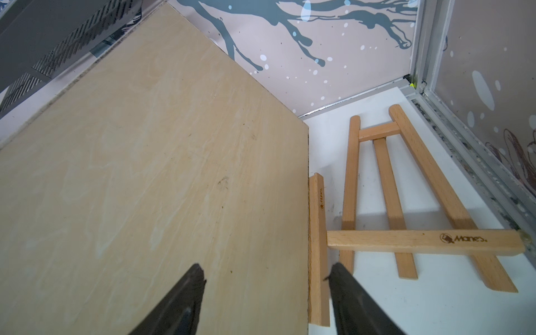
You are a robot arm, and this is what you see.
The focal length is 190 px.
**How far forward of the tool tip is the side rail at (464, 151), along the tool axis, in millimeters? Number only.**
235

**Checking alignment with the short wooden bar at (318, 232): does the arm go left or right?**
right

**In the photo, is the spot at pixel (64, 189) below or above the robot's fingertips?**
above

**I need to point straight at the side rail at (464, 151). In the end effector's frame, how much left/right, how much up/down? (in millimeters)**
right 334; down 34

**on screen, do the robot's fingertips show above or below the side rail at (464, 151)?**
below

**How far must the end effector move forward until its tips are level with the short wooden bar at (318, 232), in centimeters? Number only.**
13.6

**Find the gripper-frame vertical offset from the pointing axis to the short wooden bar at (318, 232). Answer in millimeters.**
down 110

